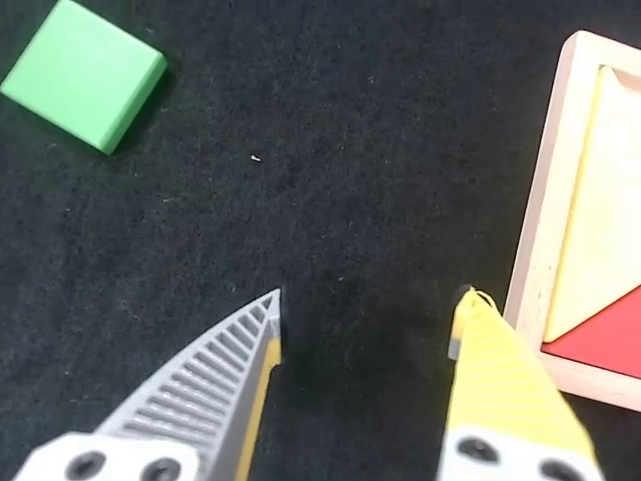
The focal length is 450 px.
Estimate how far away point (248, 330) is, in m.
0.113
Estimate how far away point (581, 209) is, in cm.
15.4
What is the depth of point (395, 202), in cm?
15.3
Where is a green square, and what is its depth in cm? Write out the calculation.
Pixel: (86, 75)
Edges: (29, 42), (141, 108)
Size in the image = sqrt((141 - 29)^2 + (108 - 42)^2) = 130 px
True size ≈ 3.8 cm
Depth = focal length * true size / size in the image = 450 * 3.8 / 130 = 13.2 cm
